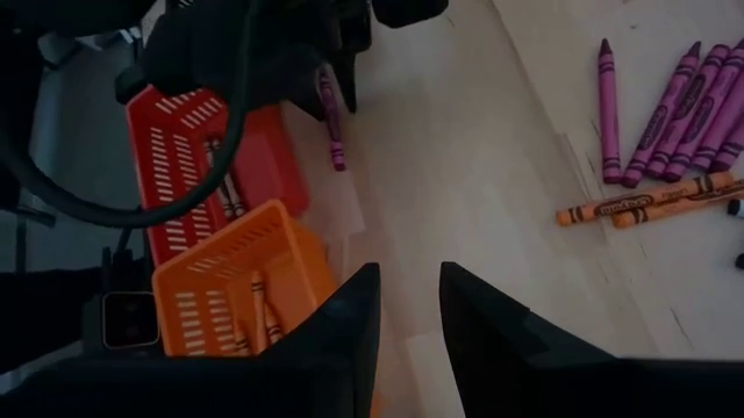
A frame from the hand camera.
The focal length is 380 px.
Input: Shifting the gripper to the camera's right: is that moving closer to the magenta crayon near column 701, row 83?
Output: yes
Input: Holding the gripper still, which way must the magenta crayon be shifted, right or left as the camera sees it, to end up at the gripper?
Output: left
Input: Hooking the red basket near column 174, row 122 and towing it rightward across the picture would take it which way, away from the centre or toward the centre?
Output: toward the centre
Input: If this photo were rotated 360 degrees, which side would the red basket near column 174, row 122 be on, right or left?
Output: left
